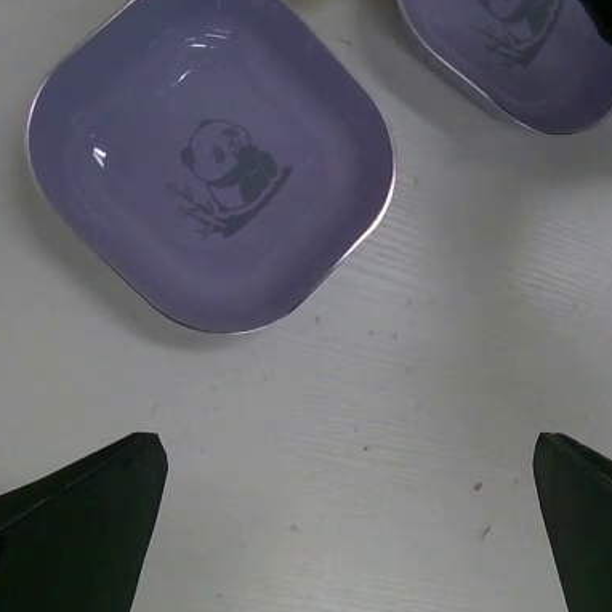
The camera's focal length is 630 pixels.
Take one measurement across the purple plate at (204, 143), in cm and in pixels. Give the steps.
True size ≈ 14.1 cm
Edges: (97, 34), (331, 269)
Size in pixels = √((331 - 97)² + (269 - 34)²) = 332 px
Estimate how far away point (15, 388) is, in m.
0.291
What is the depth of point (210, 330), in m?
0.282
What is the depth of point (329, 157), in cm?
31.9
